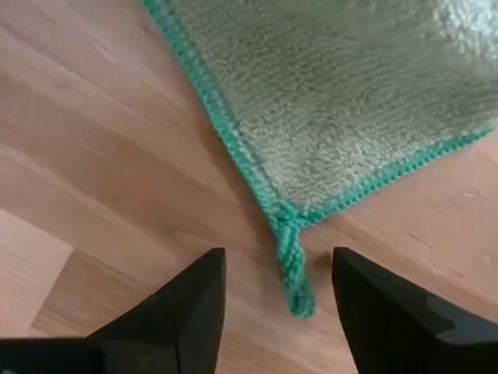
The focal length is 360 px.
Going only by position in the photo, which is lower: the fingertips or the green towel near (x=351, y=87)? the fingertips
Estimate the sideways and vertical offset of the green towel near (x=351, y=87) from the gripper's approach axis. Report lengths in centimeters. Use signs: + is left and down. (-1.7, -5.0)
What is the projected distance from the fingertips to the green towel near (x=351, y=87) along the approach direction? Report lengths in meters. 0.007
